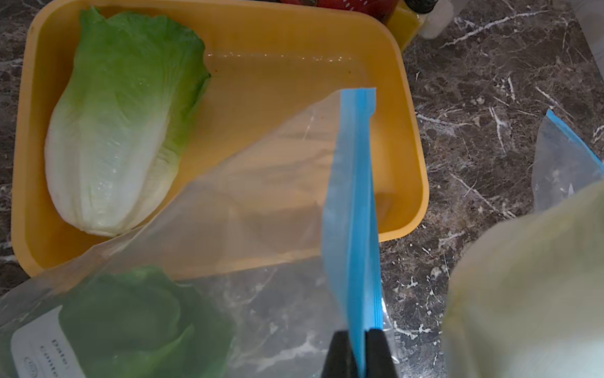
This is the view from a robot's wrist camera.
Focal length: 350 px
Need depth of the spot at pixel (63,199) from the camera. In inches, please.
11.9 inches
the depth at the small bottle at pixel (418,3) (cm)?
37.2 centimeters
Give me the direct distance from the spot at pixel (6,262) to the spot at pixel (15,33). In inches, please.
8.3 inches
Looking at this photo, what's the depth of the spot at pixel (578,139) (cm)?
50.3 centimeters
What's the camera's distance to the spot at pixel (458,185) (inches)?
17.7 inches
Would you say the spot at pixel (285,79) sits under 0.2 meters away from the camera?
no
